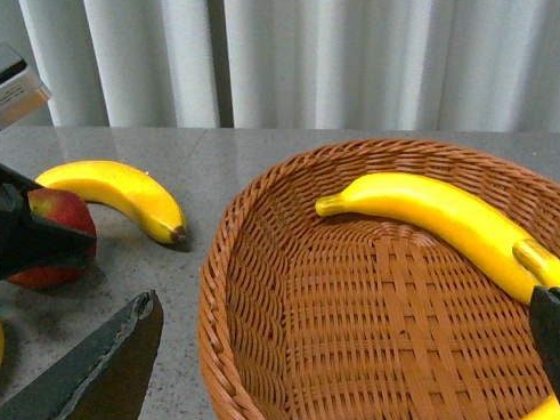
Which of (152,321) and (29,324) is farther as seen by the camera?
(29,324)

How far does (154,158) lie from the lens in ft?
1.798

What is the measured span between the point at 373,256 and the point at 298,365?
0.121 metres

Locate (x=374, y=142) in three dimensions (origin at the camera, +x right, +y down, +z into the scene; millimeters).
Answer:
(85, -61, 404)

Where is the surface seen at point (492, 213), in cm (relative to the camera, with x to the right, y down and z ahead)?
(15.7, 0.3, 32.9)

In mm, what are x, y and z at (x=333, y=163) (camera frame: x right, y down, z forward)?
(47, -40, 394)

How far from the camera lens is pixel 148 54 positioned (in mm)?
621

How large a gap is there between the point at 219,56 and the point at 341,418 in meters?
0.488

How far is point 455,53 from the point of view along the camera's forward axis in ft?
1.954

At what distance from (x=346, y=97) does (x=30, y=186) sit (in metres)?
0.419

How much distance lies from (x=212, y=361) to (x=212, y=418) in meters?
0.069

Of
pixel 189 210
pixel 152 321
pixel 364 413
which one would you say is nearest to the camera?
pixel 152 321

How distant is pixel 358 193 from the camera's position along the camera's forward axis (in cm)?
38.0

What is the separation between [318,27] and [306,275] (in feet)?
1.193

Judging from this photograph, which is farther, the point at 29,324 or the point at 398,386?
the point at 29,324

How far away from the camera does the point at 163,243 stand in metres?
0.393

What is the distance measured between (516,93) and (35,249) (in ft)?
1.930

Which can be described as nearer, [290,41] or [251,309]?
[251,309]

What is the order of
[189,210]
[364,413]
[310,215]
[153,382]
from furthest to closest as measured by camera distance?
[189,210] > [310,215] > [153,382] > [364,413]

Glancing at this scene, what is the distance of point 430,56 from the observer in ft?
1.906

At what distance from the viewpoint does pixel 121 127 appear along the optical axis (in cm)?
64.4

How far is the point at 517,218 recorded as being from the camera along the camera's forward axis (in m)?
0.352

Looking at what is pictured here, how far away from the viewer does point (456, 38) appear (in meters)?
0.583
